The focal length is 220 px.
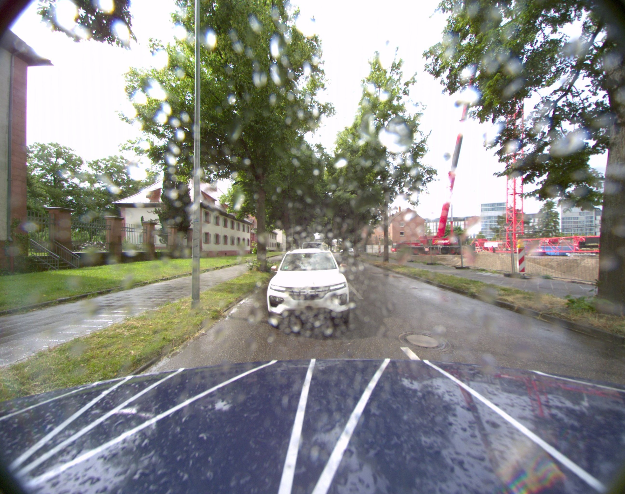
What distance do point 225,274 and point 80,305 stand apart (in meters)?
6.85

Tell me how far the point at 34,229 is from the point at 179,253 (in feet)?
40.4

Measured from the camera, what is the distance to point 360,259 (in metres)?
26.5

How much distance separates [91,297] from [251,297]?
445 centimetres

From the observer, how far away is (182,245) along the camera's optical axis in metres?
26.2

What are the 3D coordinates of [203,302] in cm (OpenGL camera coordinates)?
(-321, -155, -639)

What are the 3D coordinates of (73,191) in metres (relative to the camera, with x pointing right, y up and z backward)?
(-32.24, 7.78, -29.44)

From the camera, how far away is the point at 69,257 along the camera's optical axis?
13427mm

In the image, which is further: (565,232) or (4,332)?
(565,232)

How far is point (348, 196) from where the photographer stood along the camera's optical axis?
85.3 feet

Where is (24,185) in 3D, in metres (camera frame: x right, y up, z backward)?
(-15.07, 3.35, -11.44)

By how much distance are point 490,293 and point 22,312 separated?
40.1 ft

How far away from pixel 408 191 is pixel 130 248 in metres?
26.4

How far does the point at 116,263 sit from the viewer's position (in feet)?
54.7

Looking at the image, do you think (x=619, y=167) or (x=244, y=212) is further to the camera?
(x=244, y=212)

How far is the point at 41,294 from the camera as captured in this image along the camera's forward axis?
6.48 m

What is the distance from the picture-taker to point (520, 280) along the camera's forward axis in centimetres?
905

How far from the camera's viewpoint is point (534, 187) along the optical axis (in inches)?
237

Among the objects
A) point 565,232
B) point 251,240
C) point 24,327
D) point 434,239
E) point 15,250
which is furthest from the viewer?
point 251,240

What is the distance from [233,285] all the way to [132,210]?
1171 inches

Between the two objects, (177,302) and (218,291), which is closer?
(177,302)

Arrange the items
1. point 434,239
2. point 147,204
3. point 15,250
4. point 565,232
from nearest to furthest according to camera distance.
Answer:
point 565,232
point 15,250
point 147,204
point 434,239

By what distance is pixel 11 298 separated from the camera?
18.8ft
